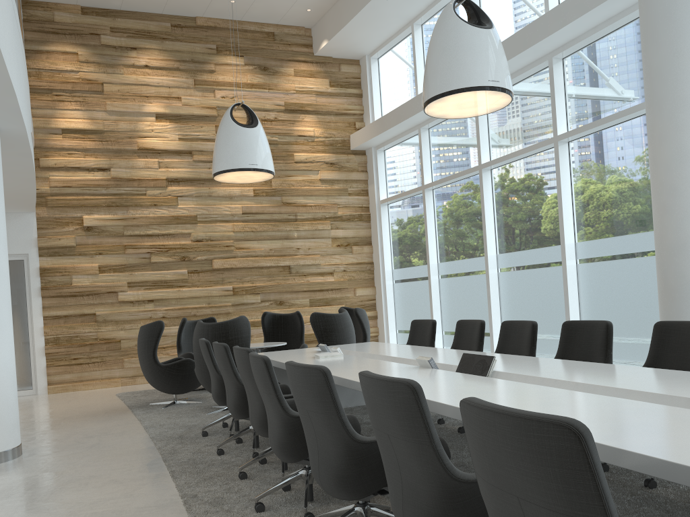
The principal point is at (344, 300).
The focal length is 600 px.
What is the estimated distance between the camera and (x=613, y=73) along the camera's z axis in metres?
7.09

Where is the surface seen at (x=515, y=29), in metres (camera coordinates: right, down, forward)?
(2.45, -3.88, 8.56)

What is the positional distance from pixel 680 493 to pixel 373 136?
9.03 m

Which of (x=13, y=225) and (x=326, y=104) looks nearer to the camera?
(x=13, y=225)

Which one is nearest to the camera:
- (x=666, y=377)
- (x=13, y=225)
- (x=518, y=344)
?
(x=666, y=377)

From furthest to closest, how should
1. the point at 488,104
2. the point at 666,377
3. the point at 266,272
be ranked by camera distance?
the point at 266,272
the point at 488,104
the point at 666,377

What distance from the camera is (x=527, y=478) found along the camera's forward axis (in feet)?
4.66

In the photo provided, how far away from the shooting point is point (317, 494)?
3.88 meters

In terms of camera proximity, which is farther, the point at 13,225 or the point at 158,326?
the point at 13,225

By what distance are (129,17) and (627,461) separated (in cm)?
1150

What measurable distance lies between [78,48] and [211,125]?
2533 mm

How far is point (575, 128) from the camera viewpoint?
768 centimetres

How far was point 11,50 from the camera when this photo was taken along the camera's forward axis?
4.69 m

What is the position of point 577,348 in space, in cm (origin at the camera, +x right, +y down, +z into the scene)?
(183, 38, 471)

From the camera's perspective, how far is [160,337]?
25.2ft

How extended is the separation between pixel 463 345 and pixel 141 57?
326 inches

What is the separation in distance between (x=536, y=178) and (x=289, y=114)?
539 cm

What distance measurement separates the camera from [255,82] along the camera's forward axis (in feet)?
37.6

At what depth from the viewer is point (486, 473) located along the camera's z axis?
160 centimetres

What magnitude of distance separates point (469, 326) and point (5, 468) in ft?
14.7

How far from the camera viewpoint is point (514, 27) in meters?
8.58

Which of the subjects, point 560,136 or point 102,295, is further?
point 102,295

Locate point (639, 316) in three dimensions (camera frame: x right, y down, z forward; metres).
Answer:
(3.43, 0.20, 6.96)
